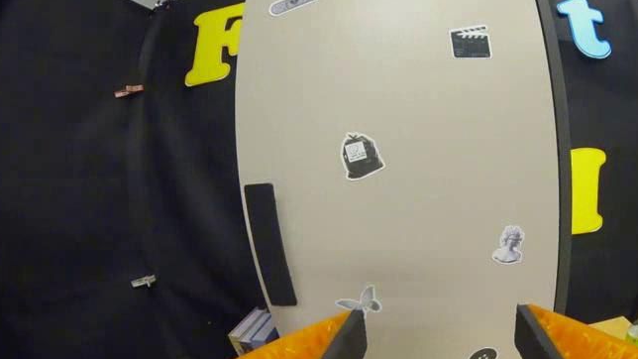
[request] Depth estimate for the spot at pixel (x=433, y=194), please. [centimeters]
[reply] 32.2 cm
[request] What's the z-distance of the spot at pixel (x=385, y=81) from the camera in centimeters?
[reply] 32.0 cm
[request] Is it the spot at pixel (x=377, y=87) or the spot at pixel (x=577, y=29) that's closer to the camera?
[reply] the spot at pixel (x=377, y=87)
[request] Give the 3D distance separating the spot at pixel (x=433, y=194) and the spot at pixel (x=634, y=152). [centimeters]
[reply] 95.5 cm
